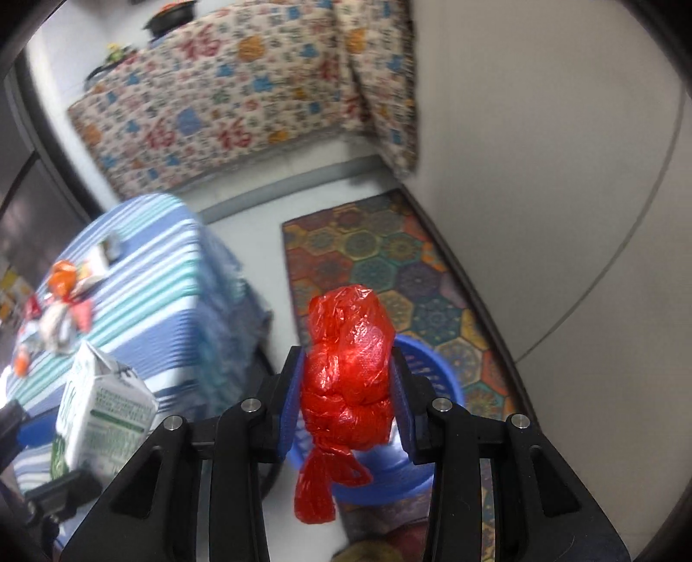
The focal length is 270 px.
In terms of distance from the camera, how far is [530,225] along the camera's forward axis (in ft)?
1.050

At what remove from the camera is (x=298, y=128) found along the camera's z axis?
0.780 m

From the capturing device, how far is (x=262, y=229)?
95.4 cm

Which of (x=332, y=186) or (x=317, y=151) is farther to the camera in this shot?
(x=332, y=186)

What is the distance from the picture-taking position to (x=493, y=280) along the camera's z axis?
0.476 meters

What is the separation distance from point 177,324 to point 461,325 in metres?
0.622

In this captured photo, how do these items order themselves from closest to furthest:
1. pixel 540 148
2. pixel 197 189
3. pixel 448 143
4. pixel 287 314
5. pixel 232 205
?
pixel 540 148 → pixel 448 143 → pixel 287 314 → pixel 197 189 → pixel 232 205

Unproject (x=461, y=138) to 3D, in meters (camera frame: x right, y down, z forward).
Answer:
(0.223, -0.279, 0.411)

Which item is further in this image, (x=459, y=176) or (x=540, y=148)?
(x=459, y=176)

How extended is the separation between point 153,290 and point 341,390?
9.60 inches

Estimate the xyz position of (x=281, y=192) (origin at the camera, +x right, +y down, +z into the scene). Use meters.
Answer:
(-0.253, -0.380, 1.017)

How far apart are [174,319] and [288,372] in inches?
6.77

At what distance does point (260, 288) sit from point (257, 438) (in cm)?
76.4

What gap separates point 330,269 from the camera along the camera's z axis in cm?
79.3

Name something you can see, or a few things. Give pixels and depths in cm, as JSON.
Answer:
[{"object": "knotted red plastic bag", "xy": [348, 380], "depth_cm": 10.1}]

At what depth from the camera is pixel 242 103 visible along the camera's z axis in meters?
0.649

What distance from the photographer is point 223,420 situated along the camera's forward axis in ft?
0.220

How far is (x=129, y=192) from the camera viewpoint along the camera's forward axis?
2.399 ft
